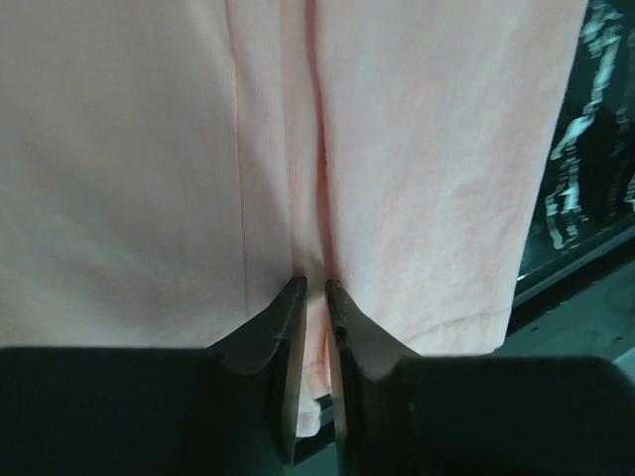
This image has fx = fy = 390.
[request] Next, the distance between the spot at pixel [97, 293] and the spot at pixel [241, 443]. Use cm. Answer in JSON.
[reply] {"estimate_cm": 10.1}
[request] How far does the spot at pixel [258, 297] sit from the spot at pixel [281, 93]? Use cm. Answer in JSON.
[reply] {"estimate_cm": 7.5}
[request] camera to the spot at pixel [246, 157] longer than camera to the spot at pixel [598, 129]? Answer in JSON.
[reply] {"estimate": false}
[request] Tell me by how much the spot at pixel [97, 293] is farther from the camera than the spot at pixel [241, 443]. Use cm. Answer in JSON.
[reply] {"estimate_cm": 7.7}
[request] Quick one: depth of the spot at pixel [281, 93]? Use cm. Answer in JSON.
[reply] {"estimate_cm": 12.1}
